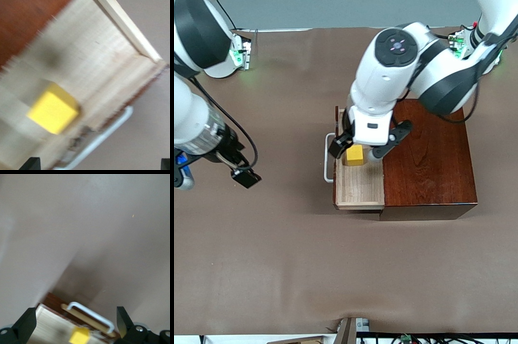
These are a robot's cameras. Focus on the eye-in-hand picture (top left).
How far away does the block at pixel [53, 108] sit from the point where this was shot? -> 293mm
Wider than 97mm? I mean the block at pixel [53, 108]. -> No
